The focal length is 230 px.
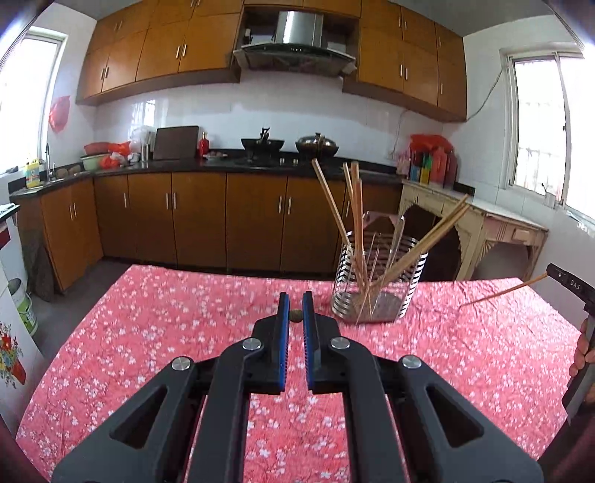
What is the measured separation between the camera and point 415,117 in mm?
1703

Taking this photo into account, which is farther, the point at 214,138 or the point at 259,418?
the point at 214,138

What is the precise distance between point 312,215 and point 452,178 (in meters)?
1.314

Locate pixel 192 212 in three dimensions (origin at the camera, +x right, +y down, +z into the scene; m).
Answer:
(-0.655, -0.184, 1.335)

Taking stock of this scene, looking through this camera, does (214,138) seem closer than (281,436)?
No

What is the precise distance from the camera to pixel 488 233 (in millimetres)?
691

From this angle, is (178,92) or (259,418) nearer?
(259,418)

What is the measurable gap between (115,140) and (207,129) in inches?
39.41

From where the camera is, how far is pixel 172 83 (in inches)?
51.98

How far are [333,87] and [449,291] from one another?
1.801 metres

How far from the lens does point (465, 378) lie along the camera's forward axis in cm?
22.1

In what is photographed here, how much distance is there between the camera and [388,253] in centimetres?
36.9

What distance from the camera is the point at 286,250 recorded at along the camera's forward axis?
150.3cm

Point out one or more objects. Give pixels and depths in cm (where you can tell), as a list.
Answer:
- steel wire utensil holder [376, 286]
- white appliance [15, 305]
- red floral table [149, 334]: 25.6 cm

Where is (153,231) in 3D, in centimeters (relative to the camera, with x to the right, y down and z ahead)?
(-98.6, -6.8, 135.3)

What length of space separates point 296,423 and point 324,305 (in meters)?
0.218

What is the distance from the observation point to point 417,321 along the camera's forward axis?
35.2 cm

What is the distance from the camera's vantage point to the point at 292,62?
128.8 centimetres
